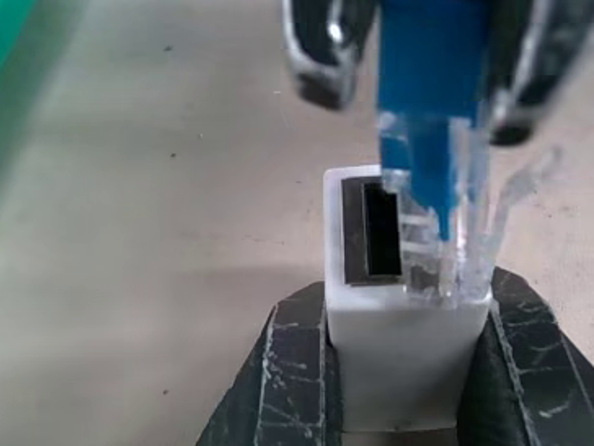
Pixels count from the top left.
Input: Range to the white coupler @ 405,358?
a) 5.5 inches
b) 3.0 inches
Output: b
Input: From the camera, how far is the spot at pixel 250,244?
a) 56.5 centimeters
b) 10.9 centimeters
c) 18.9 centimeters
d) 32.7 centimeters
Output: b
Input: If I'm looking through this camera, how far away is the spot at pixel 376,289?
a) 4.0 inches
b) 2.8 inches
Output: b
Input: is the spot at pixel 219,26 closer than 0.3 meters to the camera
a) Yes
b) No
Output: a
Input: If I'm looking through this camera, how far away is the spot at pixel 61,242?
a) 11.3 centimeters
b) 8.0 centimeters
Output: a
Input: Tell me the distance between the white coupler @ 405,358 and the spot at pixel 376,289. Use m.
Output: 0.010 meters.
